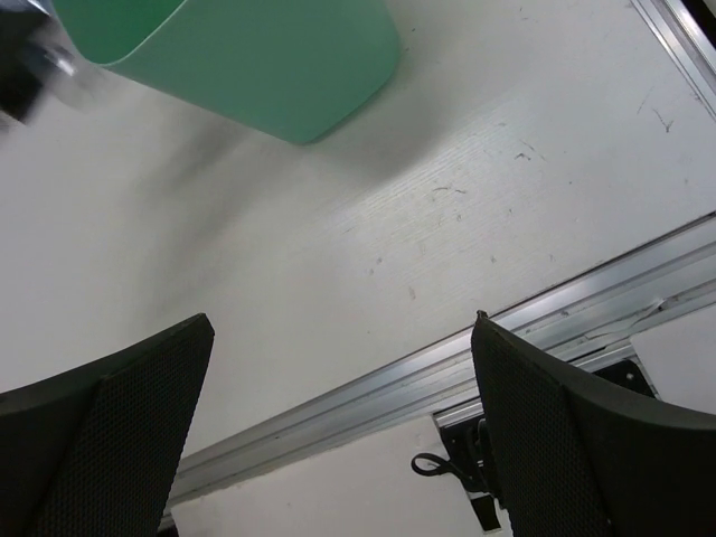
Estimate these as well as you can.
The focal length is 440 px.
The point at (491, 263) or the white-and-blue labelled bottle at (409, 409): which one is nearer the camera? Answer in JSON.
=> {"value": null}
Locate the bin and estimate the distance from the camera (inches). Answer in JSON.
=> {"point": [246, 56], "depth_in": 13.0}
